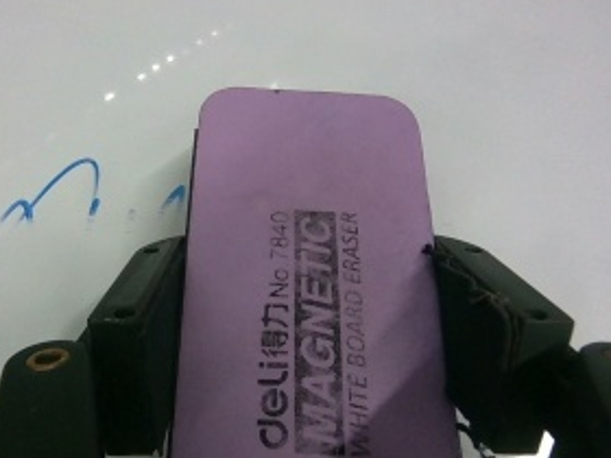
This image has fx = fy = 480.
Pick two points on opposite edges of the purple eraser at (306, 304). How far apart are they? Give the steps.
Physical size: about 4.4 cm
Edges: (184, 304), (435, 304)
Size in the image = 435 - 184 = 251 px
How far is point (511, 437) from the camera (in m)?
0.069
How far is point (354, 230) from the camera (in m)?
0.089
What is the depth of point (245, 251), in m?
0.086
